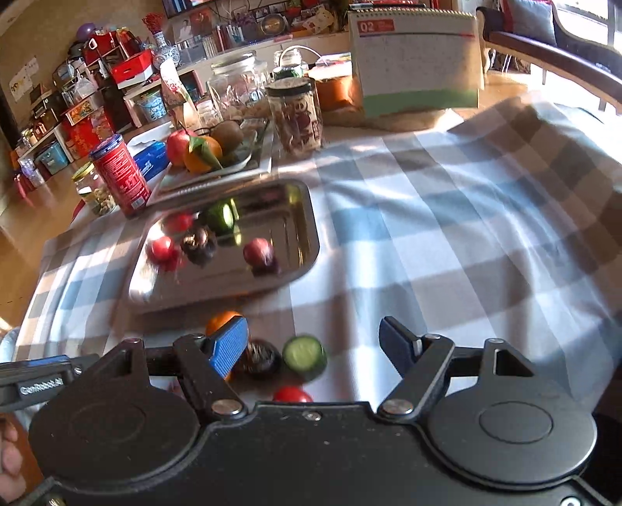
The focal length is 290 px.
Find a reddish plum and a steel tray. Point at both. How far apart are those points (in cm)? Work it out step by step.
Reddish plum: pixel (257, 251), depth ≈ 31.3 cm
Steel tray: pixel (307, 210), depth ≈ 33.8 cm
Gap across the image ≈ 7.3 cm
Depth gap = 33.8 − 31.3 = 2.5 cm
Total distance = √(gap across the image² + depth gap²) = √(7.3² + 2.5²) = 7.7 cm
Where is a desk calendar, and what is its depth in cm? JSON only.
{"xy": [416, 62], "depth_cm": 40.9}
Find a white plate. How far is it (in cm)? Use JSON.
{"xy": [243, 156], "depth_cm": 47.6}
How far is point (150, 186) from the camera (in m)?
0.550
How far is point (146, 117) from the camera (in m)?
2.088
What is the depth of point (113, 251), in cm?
42.5
